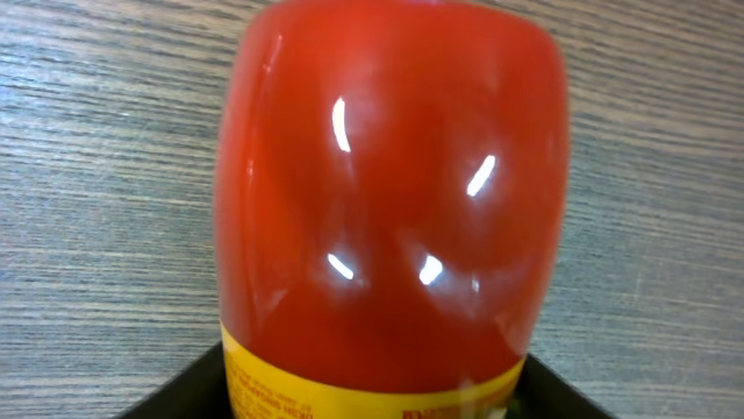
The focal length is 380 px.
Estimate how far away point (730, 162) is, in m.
0.14
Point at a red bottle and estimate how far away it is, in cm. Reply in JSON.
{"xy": [393, 157], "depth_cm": 8.9}
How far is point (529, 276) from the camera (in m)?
0.12
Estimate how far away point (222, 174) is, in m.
0.10
